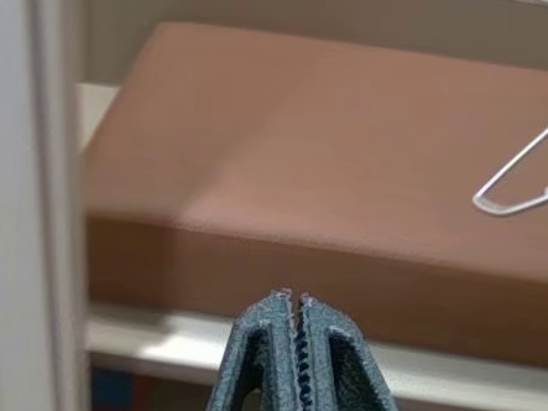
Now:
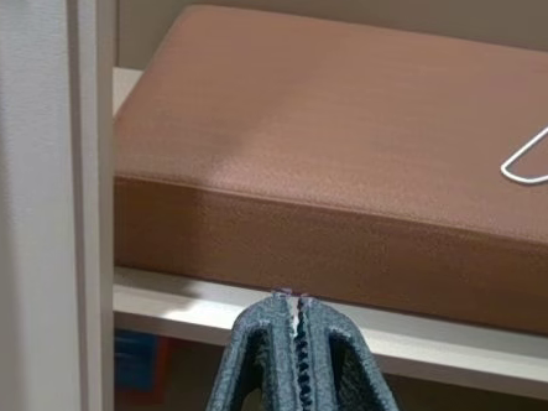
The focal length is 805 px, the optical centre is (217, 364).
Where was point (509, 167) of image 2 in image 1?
[482, 197]
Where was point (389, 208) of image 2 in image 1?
[362, 242]
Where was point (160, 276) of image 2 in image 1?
[134, 313]
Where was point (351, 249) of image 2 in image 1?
[326, 282]
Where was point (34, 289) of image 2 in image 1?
[4, 337]
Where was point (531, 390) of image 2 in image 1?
out of view
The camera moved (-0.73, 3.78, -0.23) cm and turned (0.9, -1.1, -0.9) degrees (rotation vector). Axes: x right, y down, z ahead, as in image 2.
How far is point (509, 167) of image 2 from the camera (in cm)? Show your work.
Same point in image 1: (482, 197)
Lens distortion: small
Without the rotation = (482, 197) rotated by (-0.9, 1.1, 0.9) degrees = (501, 213)
Shift in y = 213 − 167 = 46 px
Pixels from centre = 213 − 364 = -151 px
Depth = (focal length × move down − pixels from centre × move ahead) / shift = (805 × 3.78 − (-151) × (-0.23)) / 46 = (3042.9 − 34.73) / 46 = 3008.17 / 46 = 65.4 cm
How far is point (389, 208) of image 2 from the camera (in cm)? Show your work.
Same point in image 1: (362, 242)
Lens distortion: small
Without the rotation = (362, 242) rotated by (-0.9, 1.1, 0.9) degrees = (379, 257)
Shift in y = 257 − 208 = 49 px
Pixels from centre = 257 − 364 = -107 px
Depth = (focal length × move down − pixels from centre × move ahead) / shift = (805 × 3.78 − (-107) × (-0.23)) / 49 = (3042.9 − 24.61) / 49 = 3018.29 / 49 = 61.6 cm
